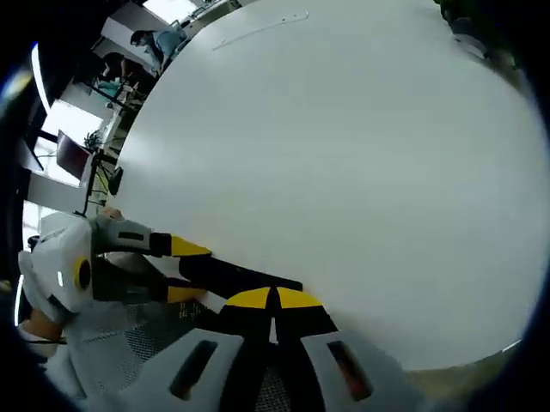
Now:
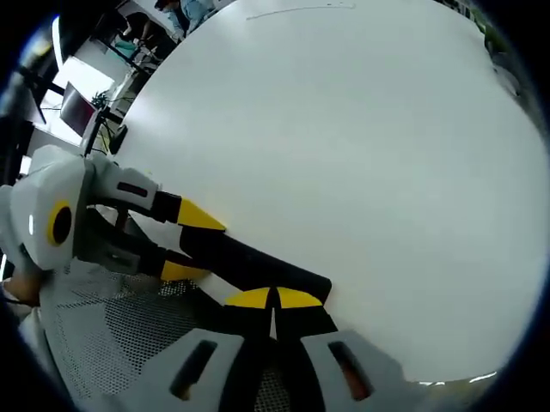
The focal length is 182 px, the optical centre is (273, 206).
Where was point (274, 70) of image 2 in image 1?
[237, 101]
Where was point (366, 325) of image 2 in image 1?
[343, 325]
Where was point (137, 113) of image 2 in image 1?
[129, 154]
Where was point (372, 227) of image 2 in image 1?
[332, 234]
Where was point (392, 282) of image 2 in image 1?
[360, 283]
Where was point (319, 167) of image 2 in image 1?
[279, 189]
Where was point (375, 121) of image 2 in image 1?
[327, 133]
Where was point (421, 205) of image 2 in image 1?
[381, 205]
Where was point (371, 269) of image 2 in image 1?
[337, 273]
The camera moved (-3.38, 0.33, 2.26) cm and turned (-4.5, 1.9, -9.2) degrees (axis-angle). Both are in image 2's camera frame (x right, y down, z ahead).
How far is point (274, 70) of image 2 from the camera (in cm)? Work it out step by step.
Match in image 1: (237, 101)
Lens distortion: too large to triangulate
Estimated depth: about 19.0 cm
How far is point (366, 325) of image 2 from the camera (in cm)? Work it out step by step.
Match in image 1: (343, 325)
Lens distortion: too large to triangulate
Estimated depth: about 10.4 cm
